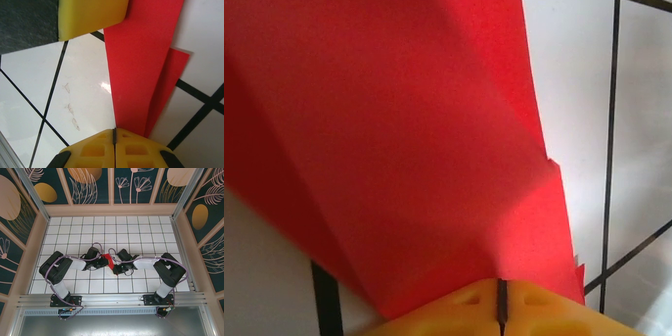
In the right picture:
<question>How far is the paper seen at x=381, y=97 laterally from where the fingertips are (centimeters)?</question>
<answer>2.0 centimeters to the left</answer>
